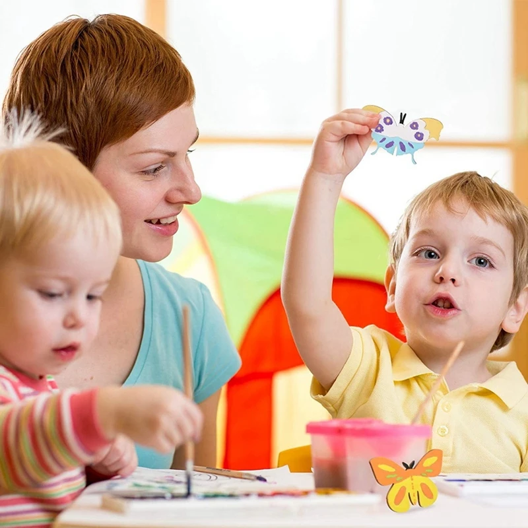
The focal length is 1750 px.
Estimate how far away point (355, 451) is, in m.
1.28
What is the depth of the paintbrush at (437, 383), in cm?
129.8
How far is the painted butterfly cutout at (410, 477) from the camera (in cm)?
127.2
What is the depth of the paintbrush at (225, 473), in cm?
138.6
